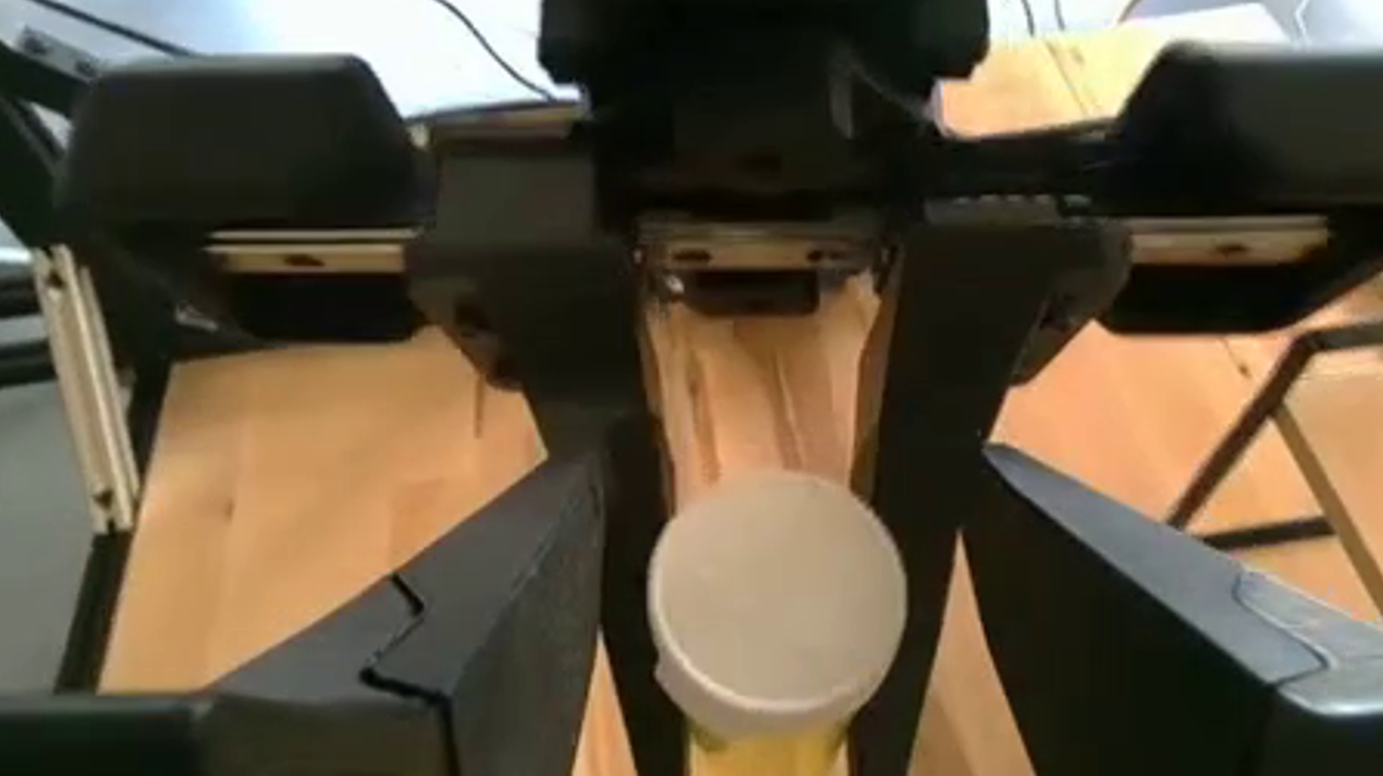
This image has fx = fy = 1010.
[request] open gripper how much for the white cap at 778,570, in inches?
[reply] about 1.1 in
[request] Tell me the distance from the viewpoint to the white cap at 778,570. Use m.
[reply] about 0.105 m
